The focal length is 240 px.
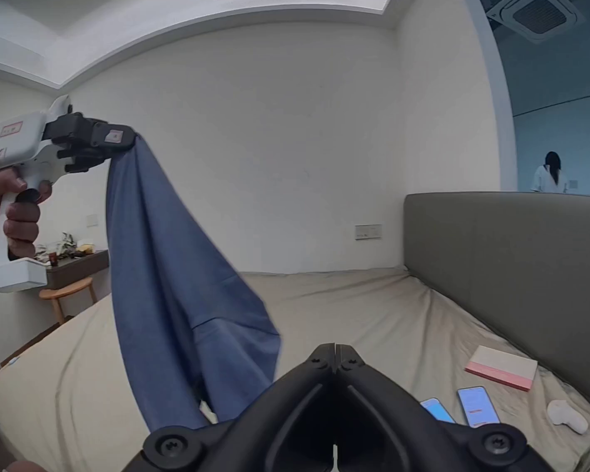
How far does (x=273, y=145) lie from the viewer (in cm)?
144.6

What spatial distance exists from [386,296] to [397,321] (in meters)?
0.249

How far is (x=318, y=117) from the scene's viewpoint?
1410mm

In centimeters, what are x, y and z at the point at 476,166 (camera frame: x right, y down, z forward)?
(73.8, -30.7, 76.0)

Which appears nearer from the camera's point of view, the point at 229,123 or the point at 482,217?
the point at 482,217

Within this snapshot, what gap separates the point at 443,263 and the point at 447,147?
0.578 meters

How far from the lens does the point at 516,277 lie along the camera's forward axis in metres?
0.495

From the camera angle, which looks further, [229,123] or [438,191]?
[229,123]

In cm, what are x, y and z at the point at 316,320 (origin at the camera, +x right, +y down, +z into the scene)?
(7.7, 33.3, 89.0)

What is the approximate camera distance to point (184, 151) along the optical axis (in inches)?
57.78

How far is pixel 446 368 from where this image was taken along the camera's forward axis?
50.0 centimetres

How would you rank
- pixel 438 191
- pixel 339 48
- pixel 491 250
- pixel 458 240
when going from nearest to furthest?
pixel 491 250, pixel 458 240, pixel 438 191, pixel 339 48

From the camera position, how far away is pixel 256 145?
4.759ft

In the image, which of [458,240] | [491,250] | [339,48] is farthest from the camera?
[339,48]

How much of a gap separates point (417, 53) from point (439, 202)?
100.4 cm

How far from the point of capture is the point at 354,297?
1.068 meters

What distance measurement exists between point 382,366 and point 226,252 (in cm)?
123.4

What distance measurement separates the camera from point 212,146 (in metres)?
1.459

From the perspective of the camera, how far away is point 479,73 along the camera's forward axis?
1.995ft

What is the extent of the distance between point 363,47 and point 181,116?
1369 mm

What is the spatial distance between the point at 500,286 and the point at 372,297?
0.588 metres

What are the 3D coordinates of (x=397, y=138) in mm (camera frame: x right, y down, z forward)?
(664, -667, 1400)
